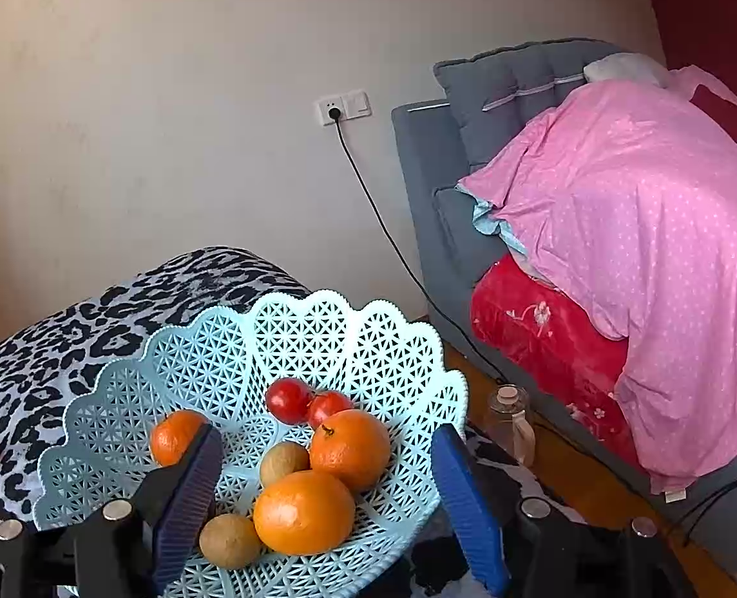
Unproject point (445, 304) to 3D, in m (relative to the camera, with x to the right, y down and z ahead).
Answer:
(0.275, 0.016, 1.398)

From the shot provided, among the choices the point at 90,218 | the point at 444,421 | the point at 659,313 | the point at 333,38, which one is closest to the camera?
the point at 444,421

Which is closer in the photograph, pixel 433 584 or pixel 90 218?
pixel 433 584

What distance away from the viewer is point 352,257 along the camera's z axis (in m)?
1.340

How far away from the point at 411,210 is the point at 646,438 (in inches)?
40.58

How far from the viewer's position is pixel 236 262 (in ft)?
1.634

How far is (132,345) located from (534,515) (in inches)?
14.84

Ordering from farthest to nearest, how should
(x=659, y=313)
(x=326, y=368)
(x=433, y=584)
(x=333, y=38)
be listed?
(x=333, y=38) → (x=659, y=313) → (x=326, y=368) → (x=433, y=584)

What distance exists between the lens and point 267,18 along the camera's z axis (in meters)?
0.989

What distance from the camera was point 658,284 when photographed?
61.4 cm

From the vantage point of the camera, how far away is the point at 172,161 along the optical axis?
101.3 centimetres

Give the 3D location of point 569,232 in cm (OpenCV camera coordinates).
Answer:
(48.5, -16.5, 86.0)

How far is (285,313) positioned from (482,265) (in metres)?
1.048

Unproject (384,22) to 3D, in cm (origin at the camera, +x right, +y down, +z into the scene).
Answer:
(8.5, -97.0, 114.6)

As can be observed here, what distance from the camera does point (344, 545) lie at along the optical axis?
0.139 m

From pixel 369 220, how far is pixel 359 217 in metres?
0.039

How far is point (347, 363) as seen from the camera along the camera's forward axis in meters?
0.239

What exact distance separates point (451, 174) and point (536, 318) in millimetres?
551

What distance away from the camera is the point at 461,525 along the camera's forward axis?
3.25 inches

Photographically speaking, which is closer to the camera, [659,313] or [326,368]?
[326,368]

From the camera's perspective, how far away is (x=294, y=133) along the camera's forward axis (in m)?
1.148

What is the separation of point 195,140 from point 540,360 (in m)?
1.146

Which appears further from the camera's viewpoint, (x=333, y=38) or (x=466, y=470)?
(x=333, y=38)
